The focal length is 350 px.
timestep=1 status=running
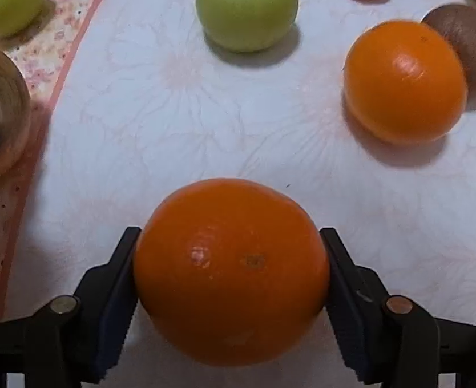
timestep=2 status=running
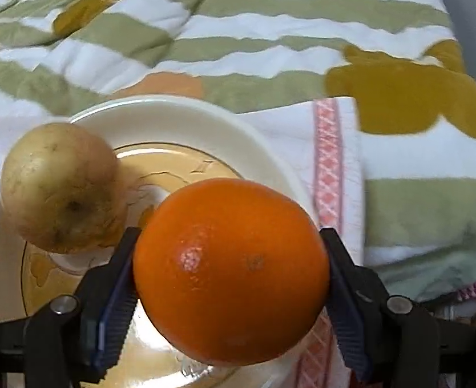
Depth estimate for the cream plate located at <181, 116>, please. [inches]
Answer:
Looks like 8.3 inches.
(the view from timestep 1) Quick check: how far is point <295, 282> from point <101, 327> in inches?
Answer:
Close to 1.9 inches.
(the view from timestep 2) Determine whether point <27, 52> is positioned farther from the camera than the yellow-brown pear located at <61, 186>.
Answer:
yes
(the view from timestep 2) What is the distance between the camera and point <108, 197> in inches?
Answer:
Looks like 6.9 inches.
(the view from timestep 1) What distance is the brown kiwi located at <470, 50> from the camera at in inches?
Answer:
5.3 inches, roughly.
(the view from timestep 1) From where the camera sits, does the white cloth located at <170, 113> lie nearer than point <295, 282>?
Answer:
no
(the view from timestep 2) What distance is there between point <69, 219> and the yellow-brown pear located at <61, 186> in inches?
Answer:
Estimated: 0.7 inches.
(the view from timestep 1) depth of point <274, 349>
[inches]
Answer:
Looks like 3.5 inches.
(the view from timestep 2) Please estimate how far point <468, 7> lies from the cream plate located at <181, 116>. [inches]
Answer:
It comes to 32.9 inches.
